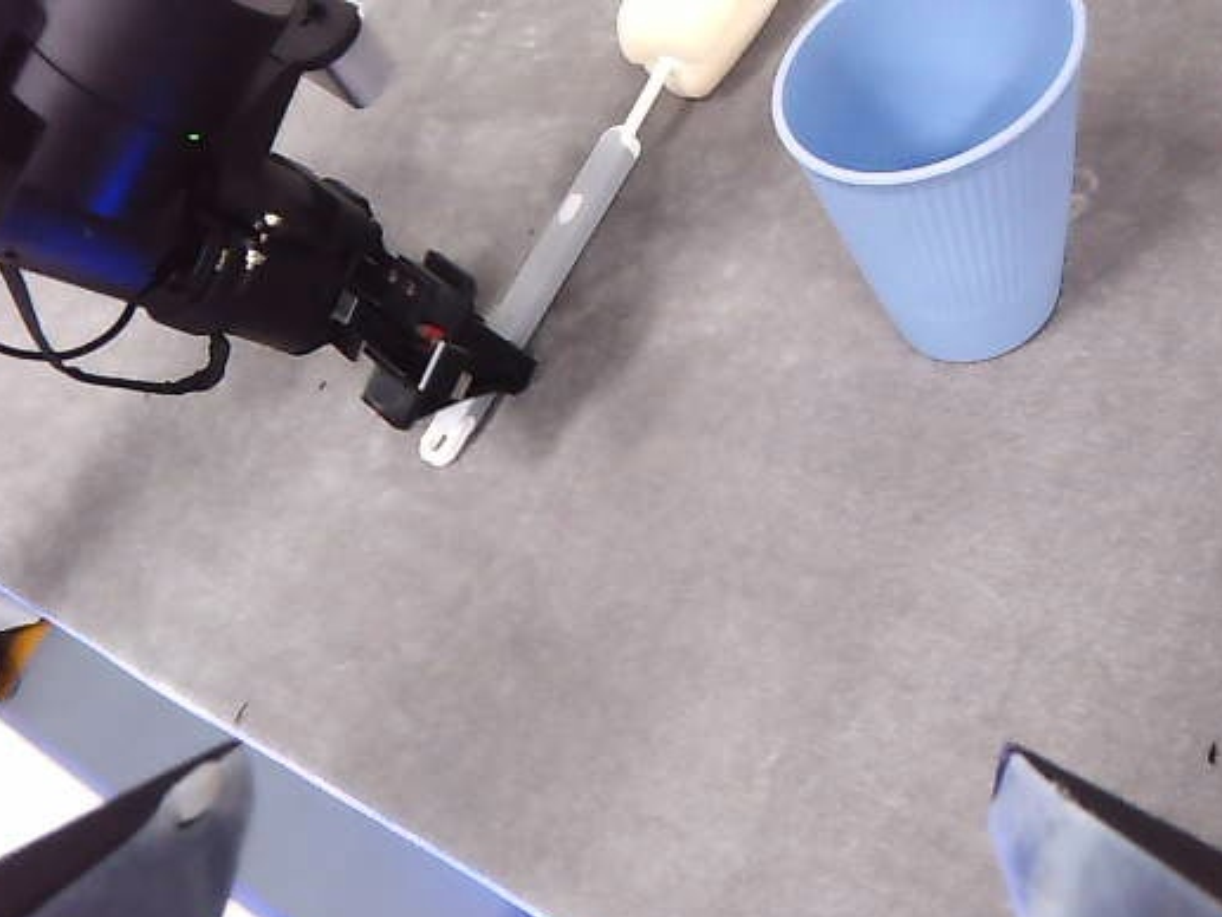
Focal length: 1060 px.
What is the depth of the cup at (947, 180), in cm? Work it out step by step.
Physical span ≈ 7.3 cm
Opposite edges: (809, 180), (1071, 180)
Apparent span = 1071 - 809 = 262 px
Depth = focal length × physical span / apparent span = 1060 × 7.3 / 262 = 29.5 cm
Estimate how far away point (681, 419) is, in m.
0.406
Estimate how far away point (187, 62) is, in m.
0.295
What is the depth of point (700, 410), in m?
0.405
